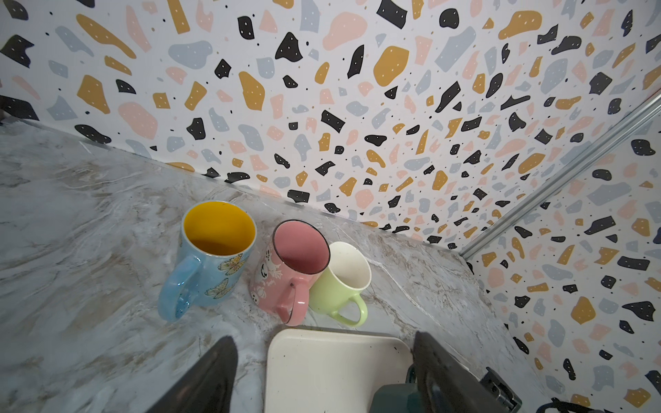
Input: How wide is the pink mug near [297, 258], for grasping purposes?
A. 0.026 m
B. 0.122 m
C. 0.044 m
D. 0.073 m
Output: D. 0.073 m
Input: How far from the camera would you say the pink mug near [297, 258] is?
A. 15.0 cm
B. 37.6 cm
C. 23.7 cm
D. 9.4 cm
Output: B. 37.6 cm
